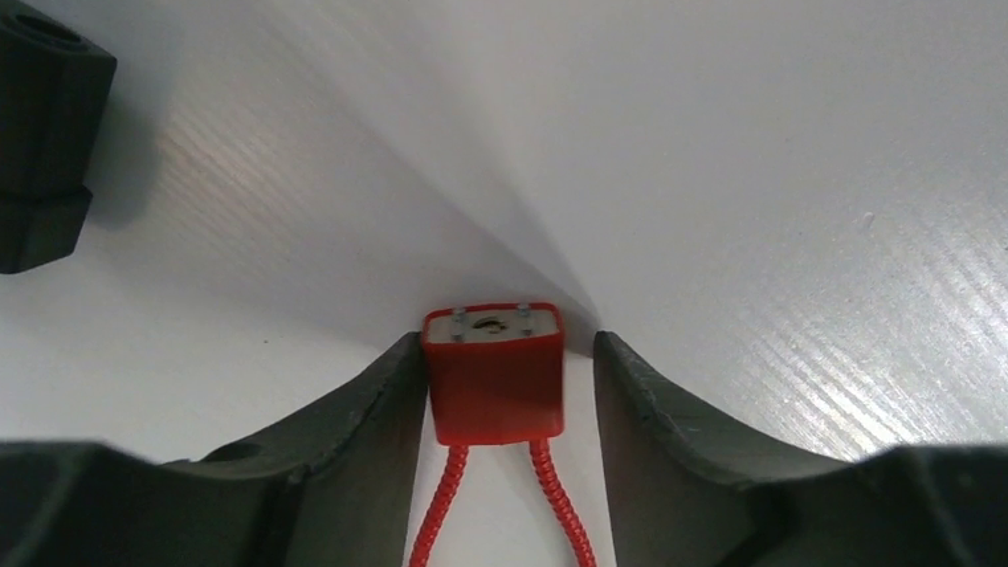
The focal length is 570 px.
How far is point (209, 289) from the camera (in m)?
0.145
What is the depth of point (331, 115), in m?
0.128
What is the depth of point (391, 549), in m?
0.117
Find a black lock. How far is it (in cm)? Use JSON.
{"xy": [33, 72], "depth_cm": 10.5}
